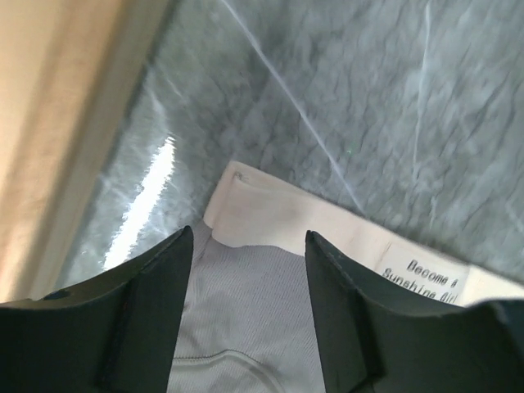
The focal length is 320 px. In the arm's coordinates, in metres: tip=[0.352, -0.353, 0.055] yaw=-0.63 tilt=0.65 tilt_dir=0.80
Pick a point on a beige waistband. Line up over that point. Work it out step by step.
Beige waistband: at (255, 209)
Going straight down, the gripper lands at: (244, 213)
Offset right in the image ≈ 0.007 m
Offset up in the image ≈ 0.003 m
Image right, in the arm's axes = (cos(yaw), sin(yaw)) = (cos(-0.63), sin(-0.63)) = (0.808, -0.589)
Image up, in the arm's axes = (-sin(yaw), cos(yaw)) = (0.589, 0.808)
Move = offset right * image right + offset up * image up = 0.007 * (0.808, -0.589) + 0.003 * (0.589, 0.808) = (0.007, -0.002) m
Target = tip + move = (0.352, -0.353) + (0.007, -0.002) = (0.359, -0.355) m
Length of the move = sqrt(0.007^2 + (-0.002)^2) = 0.007 m
Lined up to begin with (within 0.02 m)? 0.007 < 0.02, so yes
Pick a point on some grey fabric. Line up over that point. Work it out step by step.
Grey fabric: at (248, 339)
Going straight down, the gripper lands at: (244, 213)
Offset right in the image ≈ 0.002 m
Offset up in the image ≈ -0.088 m
Image right, in the arm's axes = (cos(yaw), sin(yaw)) = (cos(-0.63), sin(-0.63)) = (0.808, -0.589)
Image up, in the arm's axes = (-sin(yaw), cos(yaw)) = (0.589, 0.808)
Move = offset right * image right + offset up * image up = 0.002 * (0.808, -0.589) + (-0.088) * (0.589, 0.808) = (-0.050, -0.072) m
Target = tip + move = (0.352, -0.353) + (-0.050, -0.072) = (0.302, -0.425) m
Length of the move = sqrt((-0.050)^2 + (-0.072)^2) = 0.088 m
Lined up to begin with (within 0.02 m)? 0.088 >= 0.02, so no
